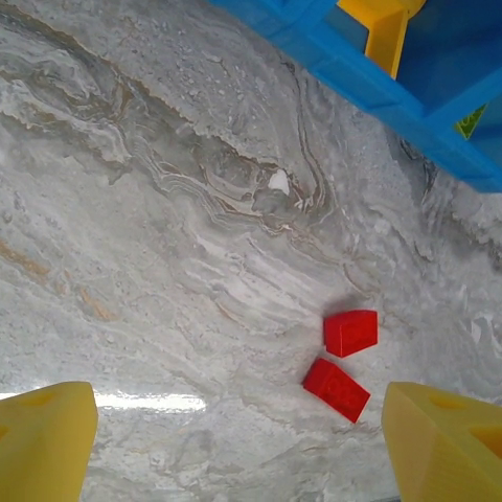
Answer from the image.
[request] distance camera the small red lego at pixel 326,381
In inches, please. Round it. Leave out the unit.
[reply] 14
